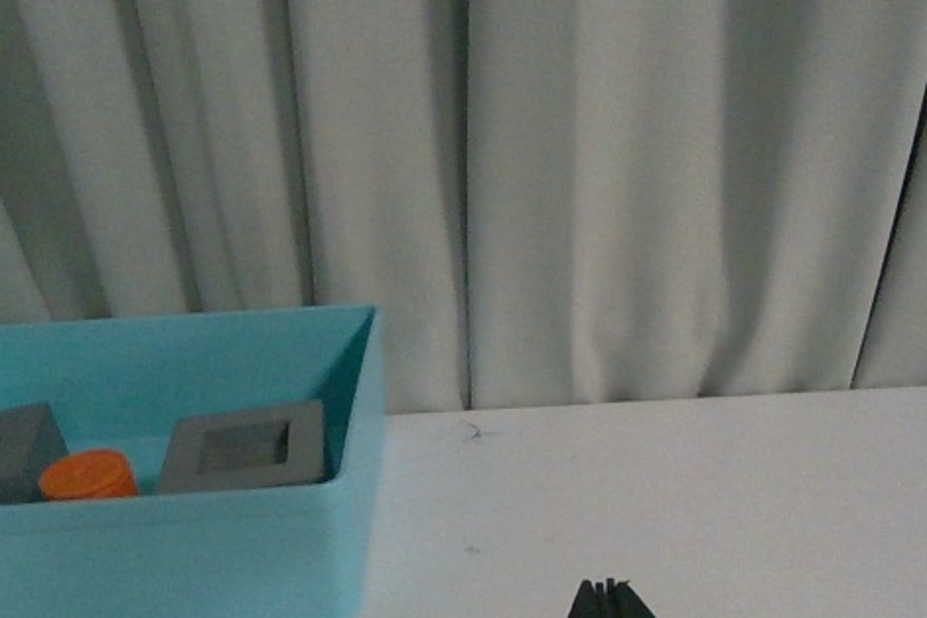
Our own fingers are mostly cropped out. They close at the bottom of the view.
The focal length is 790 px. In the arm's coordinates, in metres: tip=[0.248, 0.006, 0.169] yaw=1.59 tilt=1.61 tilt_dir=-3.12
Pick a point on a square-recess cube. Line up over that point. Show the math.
Square-recess cube: pixel (265, 447)
Spot straight below the gripper: below the picture
Error right in the picture ≈ -0.160 m
Error up in the picture ≈ 0.328 m
Picture right, in the arm's axes = (cos(yaw), sin(yaw)) = (cos(1.59), sin(1.59)) = (-0.019, 1.000)
Picture up, in the arm's axes = (-sin(yaw), cos(yaw)) = (-1.000, -0.019)
Move = error right × picture right + error up × picture up = -0.160 × (-0.019, 1.000) + 0.328 × (-1.000, -0.019) = (-0.325, -0.166) m
Goal = tip + move = (0.248, 0.006) + (-0.325, -0.166) = (-0.077, -0.160) m
Length of the move = √((-0.325)² + (-0.166)²) = 0.365 m
Already lined up (within 0.02 m)? 0.365 ≥ 0.02, so no
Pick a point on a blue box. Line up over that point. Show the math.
Blue box: pixel (257, 559)
Spot straight below the gripper: below the picture
Error right in the picture ≈ -0.147 m
Error up in the picture ≈ 0.253 m
Picture right, in the arm's axes = (cos(yaw), sin(yaw)) = (cos(1.59), sin(1.59)) = (-0.019, 1.000)
Picture up, in the arm's axes = (-sin(yaw), cos(yaw)) = (-1.000, -0.019)
Move = error right × picture right + error up × picture up = -0.147 × (-0.019, 1.000) + 0.253 × (-1.000, -0.019) = (-0.250, -0.152) m
Goal = tip + move = (0.248, 0.006) + (-0.250, -0.152) = (-0.002, -0.146) m
Length of the move = √((-0.250)² + (-0.152)²) = 0.293 m
Already lined up (within 0.02 m)? 0.293 ≥ 0.02, so no
